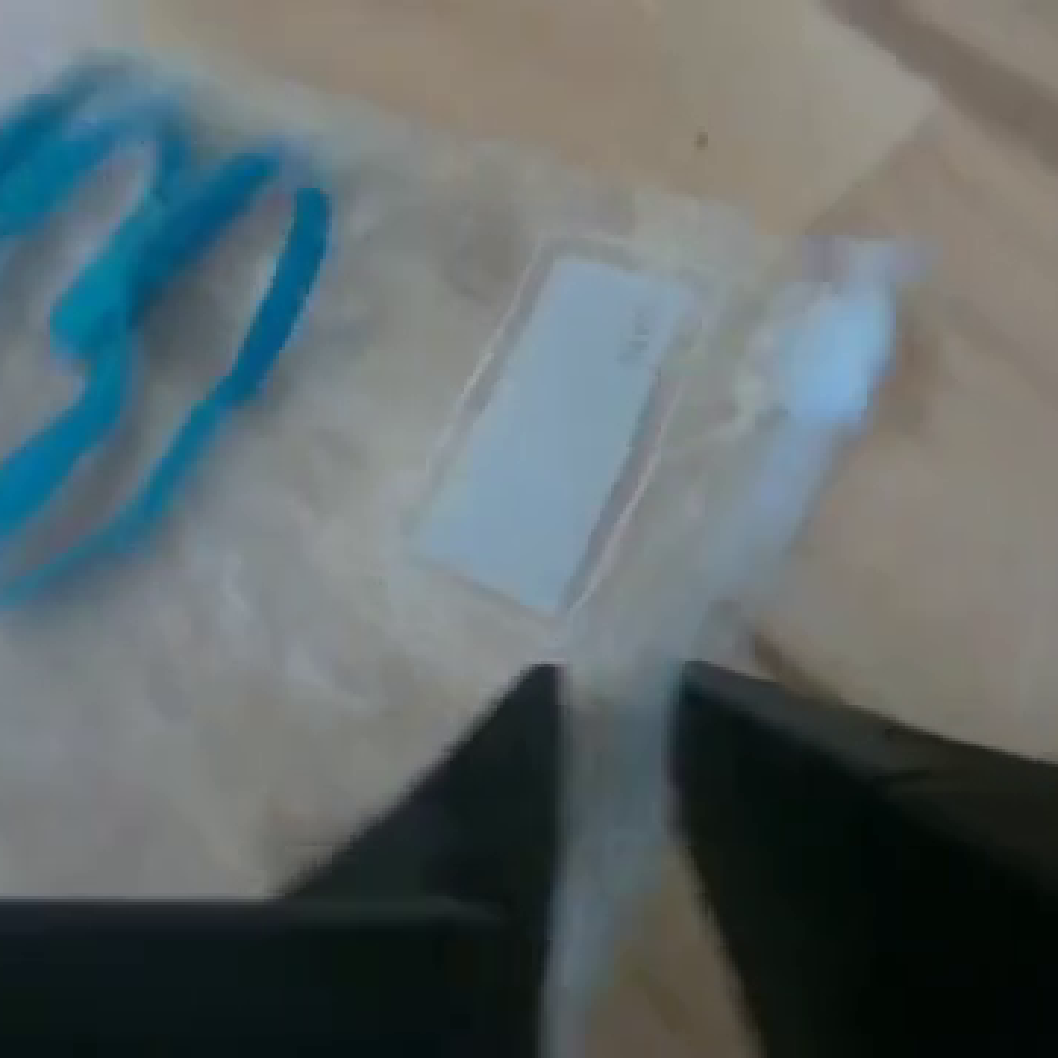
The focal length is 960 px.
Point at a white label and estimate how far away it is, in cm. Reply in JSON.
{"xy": [551, 427], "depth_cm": 12.6}
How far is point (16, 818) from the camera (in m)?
0.13
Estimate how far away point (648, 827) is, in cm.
11.1
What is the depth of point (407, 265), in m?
0.14
